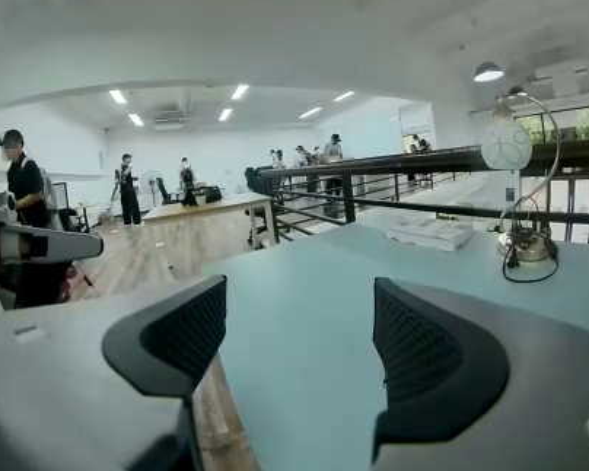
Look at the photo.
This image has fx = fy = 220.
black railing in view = 1
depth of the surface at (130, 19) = 126 cm
